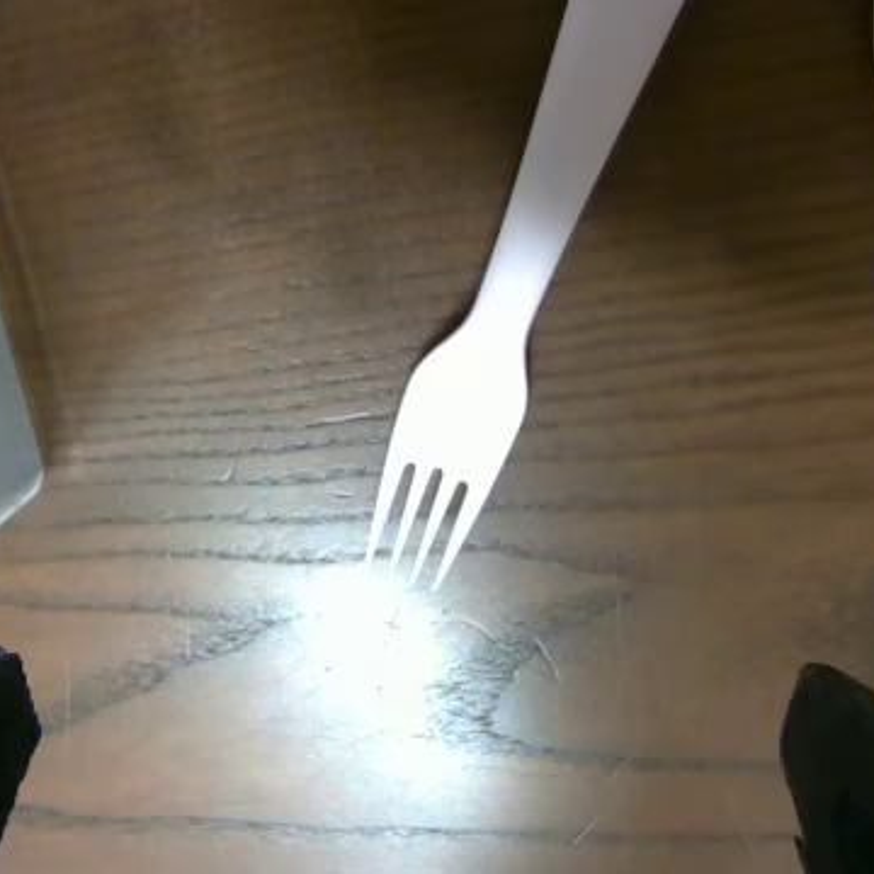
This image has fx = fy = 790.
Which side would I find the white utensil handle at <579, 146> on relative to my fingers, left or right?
To center on the white utensil handle at <579, 146>, the arm must translate right.
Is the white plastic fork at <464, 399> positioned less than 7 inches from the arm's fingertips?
Yes.
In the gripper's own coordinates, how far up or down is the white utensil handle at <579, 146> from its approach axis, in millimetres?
The TCP, moving up or down in the tool frame to center on the white utensil handle at <579, 146>, needs to go 59 millimetres up.
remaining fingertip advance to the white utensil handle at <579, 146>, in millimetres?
In the pointing direction, the distance still to close between the jaws and the white utensil handle at <579, 146> is 87 millimetres.
